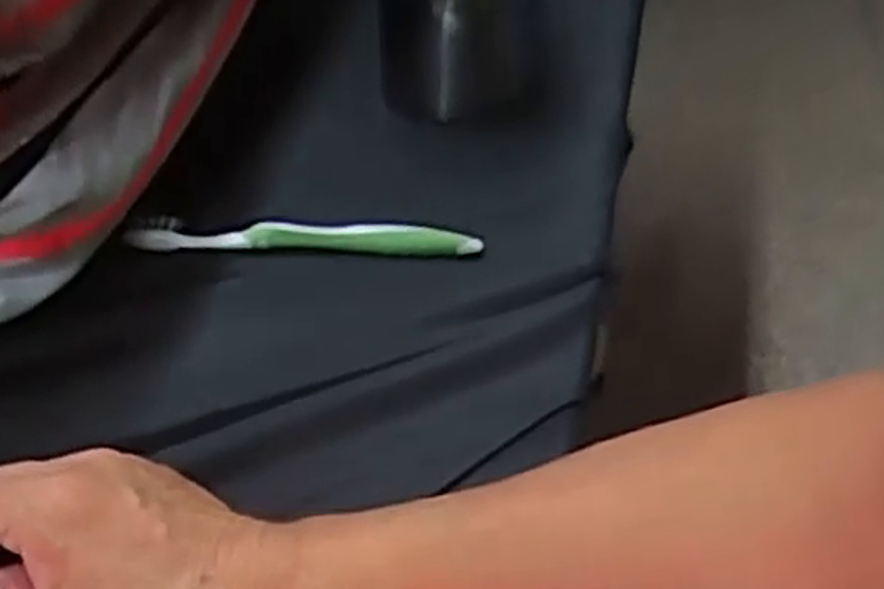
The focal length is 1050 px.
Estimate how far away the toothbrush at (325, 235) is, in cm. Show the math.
Edge pixels: (124, 232), (484, 241)
Actual size parallel to the image plane ≈ 19.1 cm
Size in pixels = sqrt((484 - 124)^2 + (241 - 232)^2) = 360 px
Depth = focal length * actual size / size in pixels = 1050 * 19.1 / 360 = 55.7 cm
